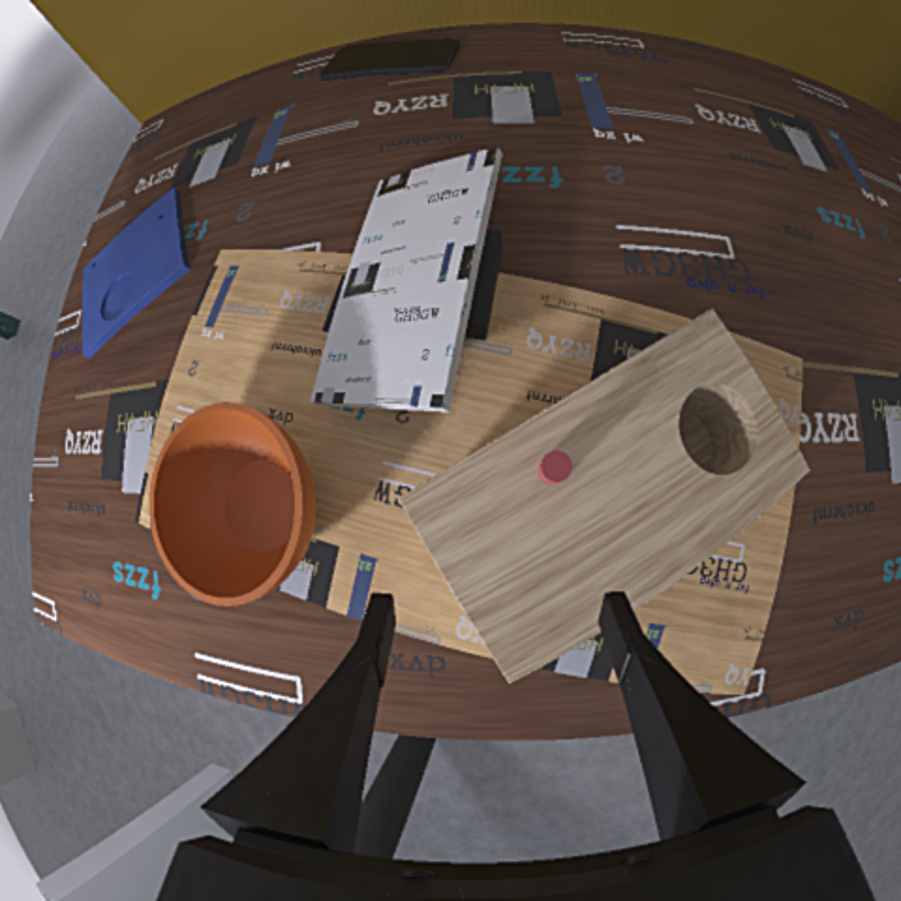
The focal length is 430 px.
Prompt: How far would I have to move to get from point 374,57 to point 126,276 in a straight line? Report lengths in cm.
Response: 33.4

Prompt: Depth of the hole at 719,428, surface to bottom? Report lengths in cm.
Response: 5.2

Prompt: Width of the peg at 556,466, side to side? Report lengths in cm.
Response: 1.2

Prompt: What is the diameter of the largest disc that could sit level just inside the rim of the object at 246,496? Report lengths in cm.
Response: 10.2

